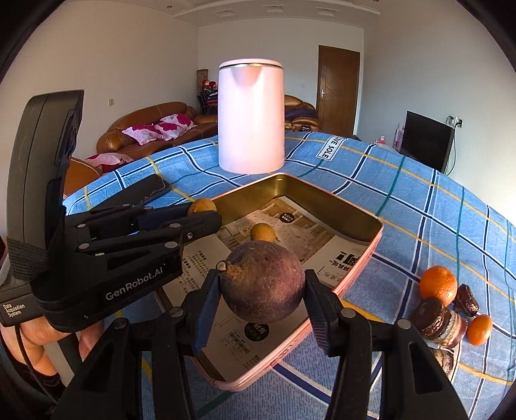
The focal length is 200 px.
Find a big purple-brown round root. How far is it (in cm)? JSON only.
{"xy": [262, 277], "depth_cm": 9.2}
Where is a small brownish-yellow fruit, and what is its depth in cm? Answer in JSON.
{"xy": [262, 231], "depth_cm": 19.4}
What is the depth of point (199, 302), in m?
0.08
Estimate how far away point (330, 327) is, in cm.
6.8
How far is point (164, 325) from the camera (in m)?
0.07
